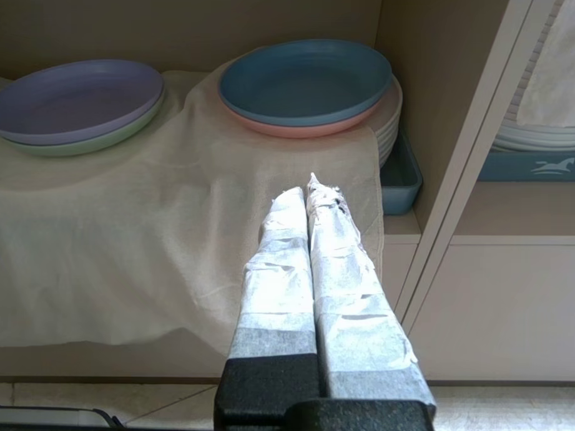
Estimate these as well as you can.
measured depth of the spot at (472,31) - 0.32 m
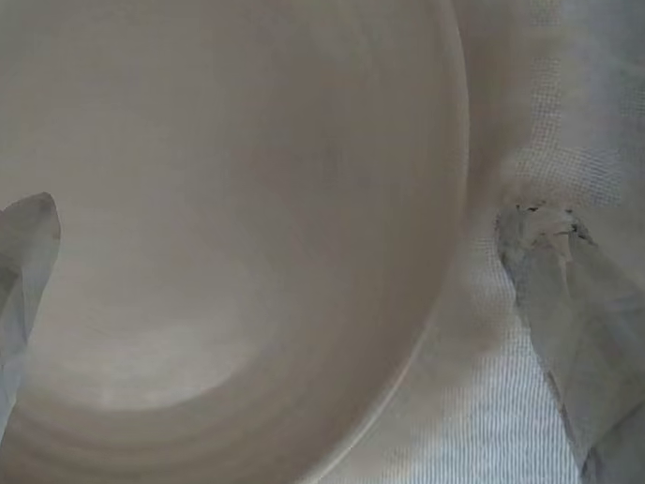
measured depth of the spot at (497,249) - 0.13 m
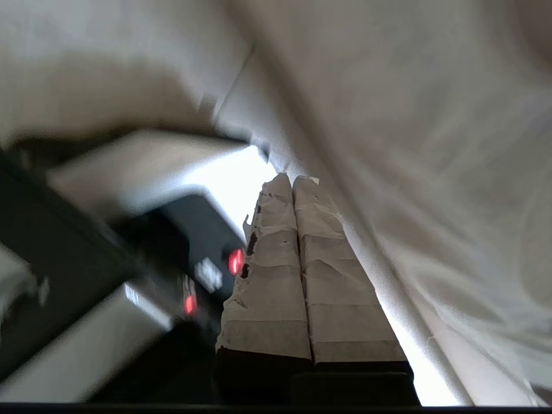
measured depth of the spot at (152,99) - 0.65 m
